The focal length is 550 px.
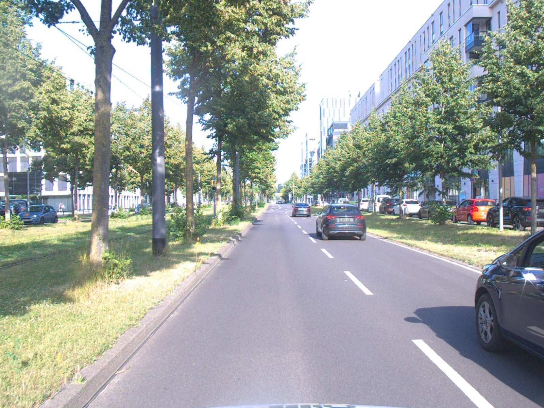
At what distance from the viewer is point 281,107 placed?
26.8 metres

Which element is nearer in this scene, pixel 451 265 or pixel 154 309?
pixel 154 309

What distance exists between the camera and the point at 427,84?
28513 millimetres

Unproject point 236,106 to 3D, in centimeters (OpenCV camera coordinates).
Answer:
(-178, -470, 2766)

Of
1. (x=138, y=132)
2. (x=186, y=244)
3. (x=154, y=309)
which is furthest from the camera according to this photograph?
(x=138, y=132)

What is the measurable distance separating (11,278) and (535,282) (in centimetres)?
959

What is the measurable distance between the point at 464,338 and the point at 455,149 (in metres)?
23.2

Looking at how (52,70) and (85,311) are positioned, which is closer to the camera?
(85,311)

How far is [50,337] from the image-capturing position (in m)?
5.69

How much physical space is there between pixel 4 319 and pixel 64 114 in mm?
24745

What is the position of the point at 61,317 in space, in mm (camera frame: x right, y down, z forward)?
(-2571, 1316, 6762)

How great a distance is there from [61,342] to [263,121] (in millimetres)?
21369

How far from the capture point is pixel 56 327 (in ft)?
20.6

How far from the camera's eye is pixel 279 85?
28.9 metres

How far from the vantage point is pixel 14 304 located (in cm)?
795

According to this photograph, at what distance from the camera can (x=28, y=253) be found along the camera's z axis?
15.6 meters

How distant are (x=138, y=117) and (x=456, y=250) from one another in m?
48.4

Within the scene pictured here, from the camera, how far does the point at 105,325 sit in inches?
236

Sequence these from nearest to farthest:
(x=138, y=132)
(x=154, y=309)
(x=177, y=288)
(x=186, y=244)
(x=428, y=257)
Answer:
(x=154, y=309)
(x=177, y=288)
(x=428, y=257)
(x=186, y=244)
(x=138, y=132)

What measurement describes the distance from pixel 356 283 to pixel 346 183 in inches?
1916

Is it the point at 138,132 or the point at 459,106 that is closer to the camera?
the point at 459,106

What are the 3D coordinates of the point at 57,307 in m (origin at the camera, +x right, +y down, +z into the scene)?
(-2.90, 1.33, 7.47)

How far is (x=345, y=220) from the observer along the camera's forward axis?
20946 millimetres
